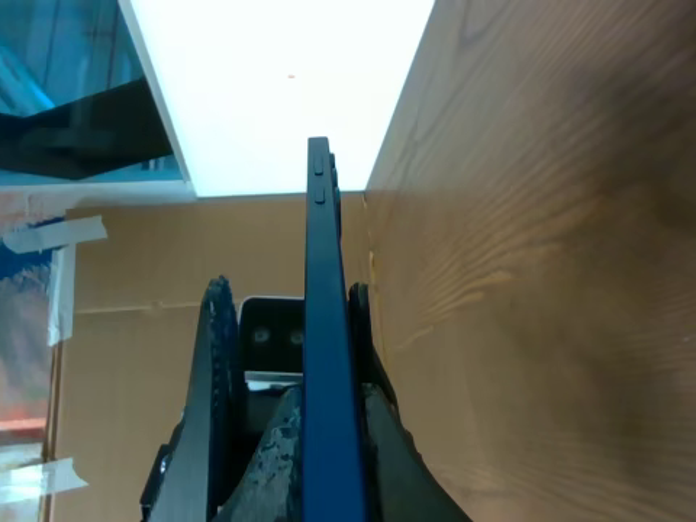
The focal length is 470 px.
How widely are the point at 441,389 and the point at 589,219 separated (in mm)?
340

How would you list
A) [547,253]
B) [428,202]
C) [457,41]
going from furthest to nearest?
[428,202], [457,41], [547,253]

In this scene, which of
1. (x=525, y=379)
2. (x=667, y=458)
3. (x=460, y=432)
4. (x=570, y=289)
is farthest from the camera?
(x=460, y=432)

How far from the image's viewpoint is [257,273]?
0.864 meters

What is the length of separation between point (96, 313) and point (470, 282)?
0.656 meters

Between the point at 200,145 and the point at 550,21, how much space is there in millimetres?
573

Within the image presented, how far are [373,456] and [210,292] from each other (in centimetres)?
7.9

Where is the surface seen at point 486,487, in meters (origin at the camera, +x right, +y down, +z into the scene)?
(0.140, 0.230, 0.484)

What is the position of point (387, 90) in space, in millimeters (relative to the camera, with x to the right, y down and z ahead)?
(57, -248, 687)

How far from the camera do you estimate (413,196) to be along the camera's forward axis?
66.8 centimetres

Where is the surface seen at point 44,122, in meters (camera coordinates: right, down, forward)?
(-0.502, -0.229, 0.743)

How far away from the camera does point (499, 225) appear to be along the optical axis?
17.06 inches

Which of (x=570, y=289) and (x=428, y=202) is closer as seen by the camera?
(x=570, y=289)

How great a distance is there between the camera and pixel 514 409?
1.390 feet

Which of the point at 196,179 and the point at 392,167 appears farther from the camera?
the point at 196,179

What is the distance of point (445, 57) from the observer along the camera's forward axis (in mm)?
531

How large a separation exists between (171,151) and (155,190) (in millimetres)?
98

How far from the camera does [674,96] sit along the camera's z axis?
247 millimetres

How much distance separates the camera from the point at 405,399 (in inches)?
29.97

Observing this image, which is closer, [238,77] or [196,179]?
[238,77]

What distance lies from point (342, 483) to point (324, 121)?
28.44 inches

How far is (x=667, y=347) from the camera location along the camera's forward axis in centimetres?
26.0

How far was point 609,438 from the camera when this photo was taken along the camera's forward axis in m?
0.307
